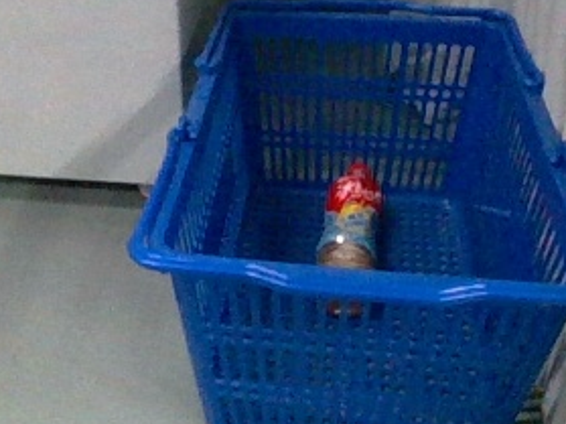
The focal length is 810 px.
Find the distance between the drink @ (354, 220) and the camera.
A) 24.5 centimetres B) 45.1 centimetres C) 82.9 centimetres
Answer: C
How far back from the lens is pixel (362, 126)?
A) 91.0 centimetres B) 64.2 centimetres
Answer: A
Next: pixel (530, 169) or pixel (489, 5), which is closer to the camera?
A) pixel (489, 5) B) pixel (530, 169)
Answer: B
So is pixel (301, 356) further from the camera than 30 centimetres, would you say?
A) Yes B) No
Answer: A
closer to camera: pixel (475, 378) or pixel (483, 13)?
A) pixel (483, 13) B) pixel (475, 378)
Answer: B
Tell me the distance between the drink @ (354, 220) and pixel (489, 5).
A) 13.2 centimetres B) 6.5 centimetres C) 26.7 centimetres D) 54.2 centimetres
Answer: C
